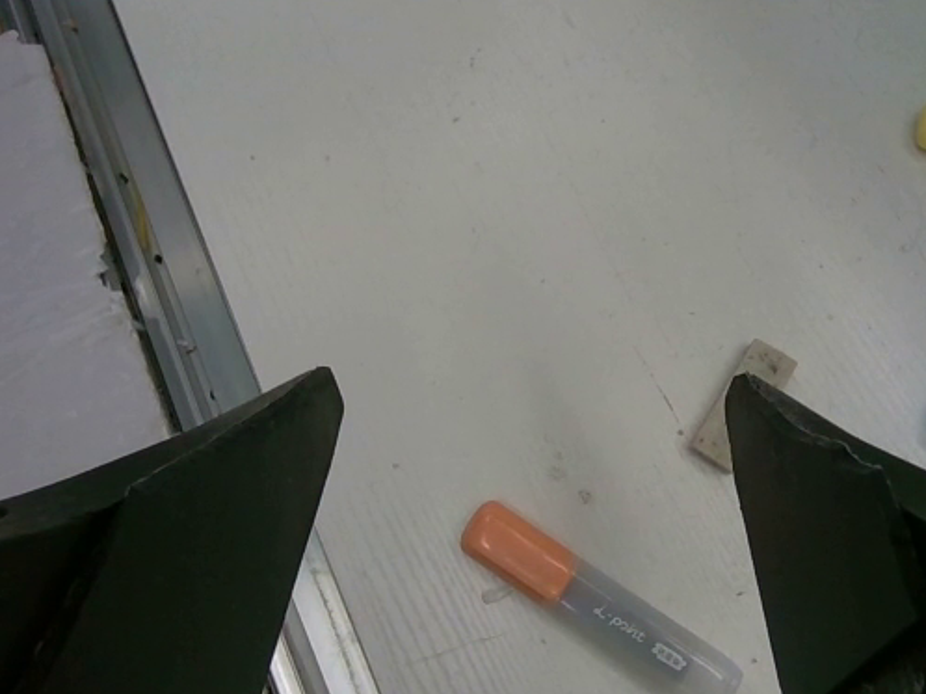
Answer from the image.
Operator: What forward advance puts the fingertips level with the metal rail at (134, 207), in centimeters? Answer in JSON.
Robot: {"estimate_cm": 18.5}
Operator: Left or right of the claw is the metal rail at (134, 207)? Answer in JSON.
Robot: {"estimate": "left"}
